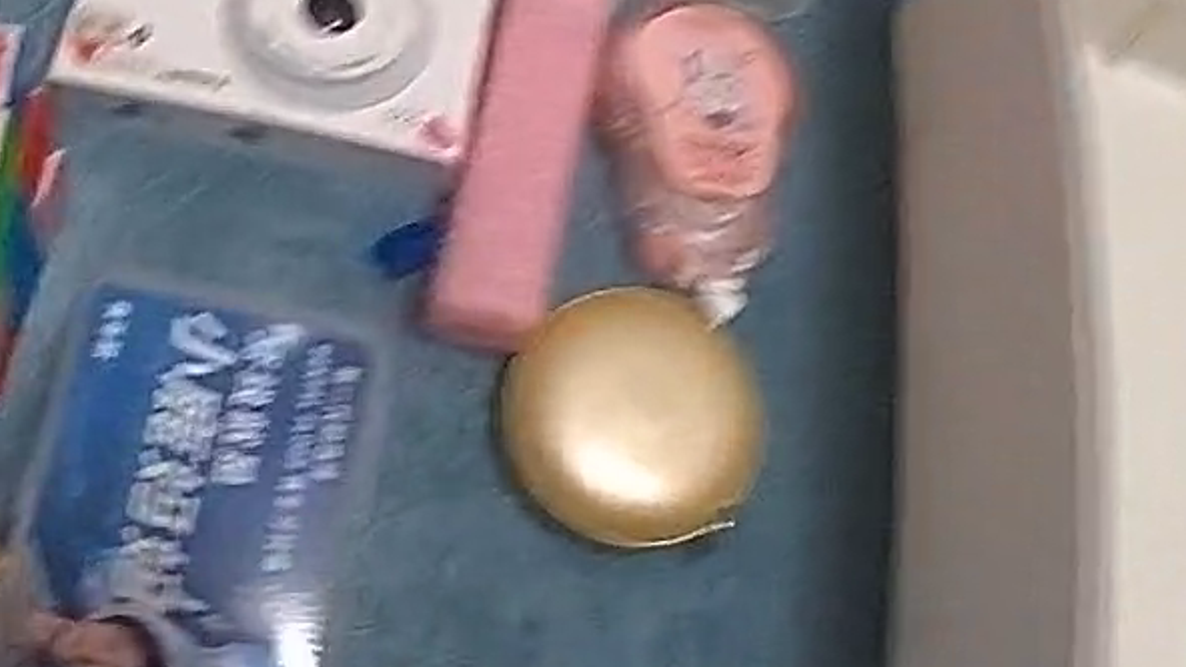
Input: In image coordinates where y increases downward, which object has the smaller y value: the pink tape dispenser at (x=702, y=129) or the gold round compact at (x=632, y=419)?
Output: the pink tape dispenser
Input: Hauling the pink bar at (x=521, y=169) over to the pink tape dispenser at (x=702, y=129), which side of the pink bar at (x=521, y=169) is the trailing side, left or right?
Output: left
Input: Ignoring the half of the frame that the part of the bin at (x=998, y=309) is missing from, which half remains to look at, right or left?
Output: right
